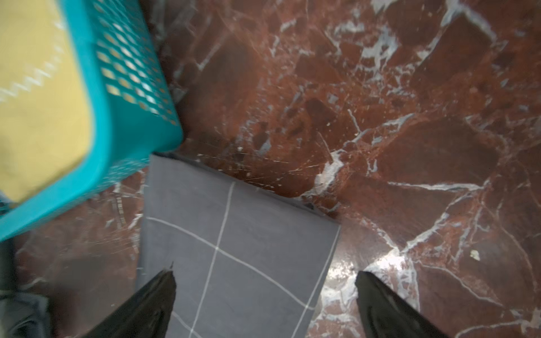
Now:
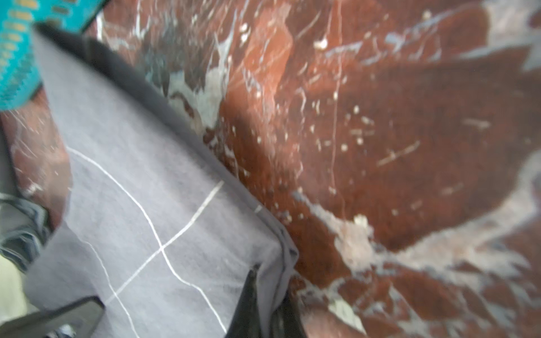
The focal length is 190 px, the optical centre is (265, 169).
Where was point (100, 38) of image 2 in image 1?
[118, 191]
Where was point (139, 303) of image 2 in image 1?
out of view
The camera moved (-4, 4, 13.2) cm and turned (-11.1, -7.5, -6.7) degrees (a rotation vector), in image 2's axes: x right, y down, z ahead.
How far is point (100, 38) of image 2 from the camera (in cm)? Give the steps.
Match in image 1: (118, 191)
Lens distortion: small, but non-square pixels can throw off triangulation
Depth by eye: about 12.9 cm
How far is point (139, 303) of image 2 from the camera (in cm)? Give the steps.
Match in image 1: out of view, so can't triangulate
Depth by eye: about 13.4 cm
